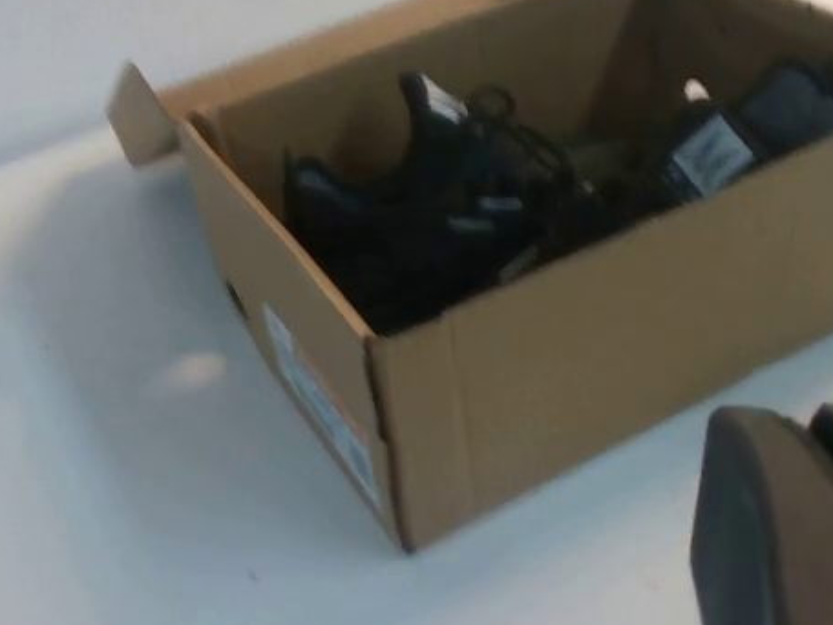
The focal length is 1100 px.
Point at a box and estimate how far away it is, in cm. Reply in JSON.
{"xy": [665, 298], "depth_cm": 48.7}
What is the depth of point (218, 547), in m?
0.517
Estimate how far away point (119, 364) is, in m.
0.627
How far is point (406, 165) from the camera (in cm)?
58.0
